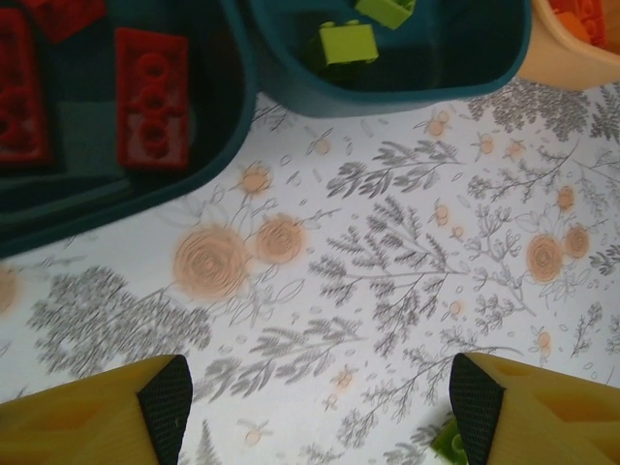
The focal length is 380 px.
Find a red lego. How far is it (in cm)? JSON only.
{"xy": [151, 58], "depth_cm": 18.1}
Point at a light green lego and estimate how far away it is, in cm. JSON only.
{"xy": [341, 50], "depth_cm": 20.6}
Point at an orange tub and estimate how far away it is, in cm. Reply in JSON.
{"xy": [563, 62], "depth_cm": 25.2}
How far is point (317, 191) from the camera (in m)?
0.235
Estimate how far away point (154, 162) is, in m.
0.179
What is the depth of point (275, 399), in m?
0.223
